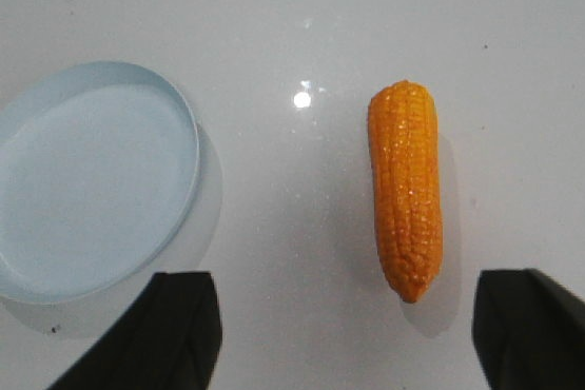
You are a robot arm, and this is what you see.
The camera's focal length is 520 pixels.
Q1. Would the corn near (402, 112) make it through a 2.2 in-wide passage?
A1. Yes.

